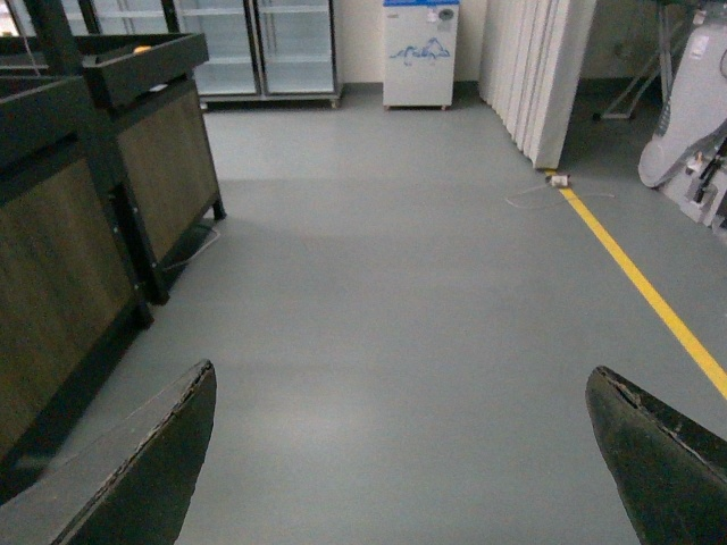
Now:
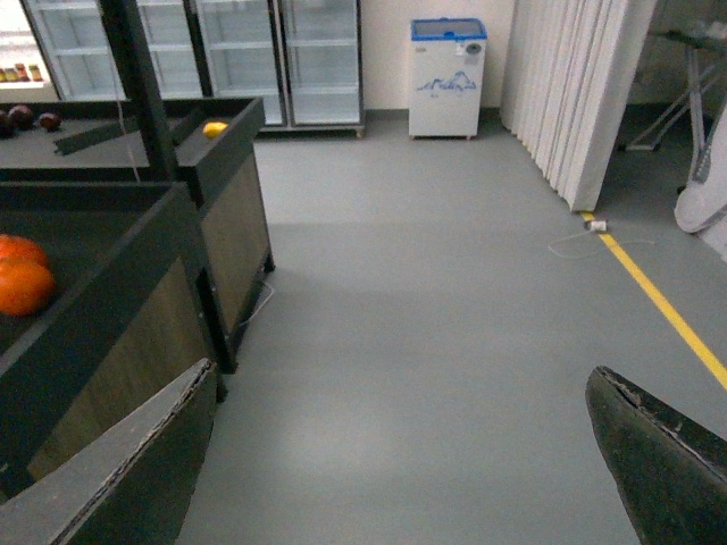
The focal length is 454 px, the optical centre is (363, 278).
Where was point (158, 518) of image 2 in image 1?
on the gripper
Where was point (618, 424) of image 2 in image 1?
on the gripper
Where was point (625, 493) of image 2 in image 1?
on the gripper
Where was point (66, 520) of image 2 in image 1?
on the gripper
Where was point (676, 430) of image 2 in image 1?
on the gripper
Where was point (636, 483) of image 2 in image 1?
on the gripper
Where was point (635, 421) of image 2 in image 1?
on the gripper
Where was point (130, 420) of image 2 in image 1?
on the gripper
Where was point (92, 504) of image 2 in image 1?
on the gripper
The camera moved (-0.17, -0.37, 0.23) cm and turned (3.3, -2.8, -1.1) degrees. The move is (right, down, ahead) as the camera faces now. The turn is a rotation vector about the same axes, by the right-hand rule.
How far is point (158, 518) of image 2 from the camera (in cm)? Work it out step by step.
Same point in image 1: it moves with the camera, so can't triangulate
Depth by eye: about 7.7 cm
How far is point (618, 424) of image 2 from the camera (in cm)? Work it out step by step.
Same point in image 1: it moves with the camera, so can't triangulate
Depth by eye: about 8.8 cm
